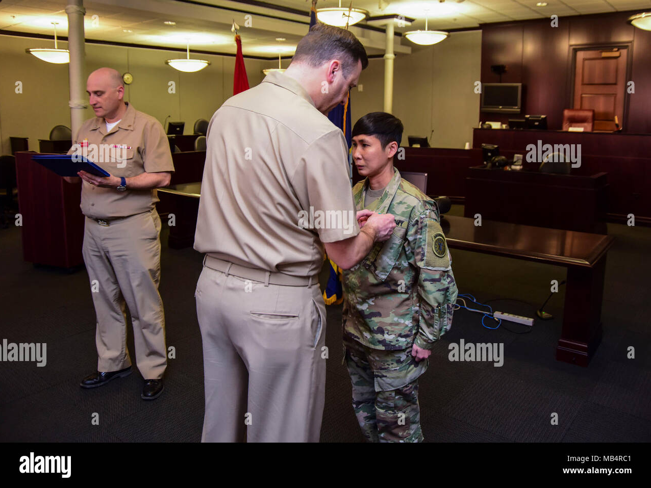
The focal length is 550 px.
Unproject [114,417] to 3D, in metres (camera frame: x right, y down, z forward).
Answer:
(-1.03, 0.85, 2.67)

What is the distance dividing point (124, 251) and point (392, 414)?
5.21 feet

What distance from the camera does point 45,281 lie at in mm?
4961

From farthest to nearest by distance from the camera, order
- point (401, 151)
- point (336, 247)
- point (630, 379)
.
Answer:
1. point (630, 379)
2. point (401, 151)
3. point (336, 247)

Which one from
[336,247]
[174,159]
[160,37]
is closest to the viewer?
[336,247]

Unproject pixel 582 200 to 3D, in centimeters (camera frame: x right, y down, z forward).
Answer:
(311, -53, 663)

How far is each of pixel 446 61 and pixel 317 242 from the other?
461 inches

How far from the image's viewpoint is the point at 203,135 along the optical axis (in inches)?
417

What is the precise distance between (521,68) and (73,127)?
8.15m

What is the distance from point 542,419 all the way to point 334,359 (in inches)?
48.2

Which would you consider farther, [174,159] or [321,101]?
[174,159]

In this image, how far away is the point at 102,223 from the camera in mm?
2750

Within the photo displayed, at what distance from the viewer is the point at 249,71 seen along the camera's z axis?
1500 cm

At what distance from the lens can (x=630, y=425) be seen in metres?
2.65

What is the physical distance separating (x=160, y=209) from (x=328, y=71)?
6.13 meters

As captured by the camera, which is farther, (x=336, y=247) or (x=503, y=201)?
(x=503, y=201)

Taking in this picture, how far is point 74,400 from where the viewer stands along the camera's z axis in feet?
9.34

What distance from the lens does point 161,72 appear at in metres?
12.9

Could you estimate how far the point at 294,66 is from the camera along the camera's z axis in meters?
1.43

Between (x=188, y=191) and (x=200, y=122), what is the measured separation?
7.00 meters

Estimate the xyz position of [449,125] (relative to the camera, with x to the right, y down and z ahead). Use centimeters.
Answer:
(279, -267, 1228)

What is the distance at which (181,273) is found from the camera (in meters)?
5.20
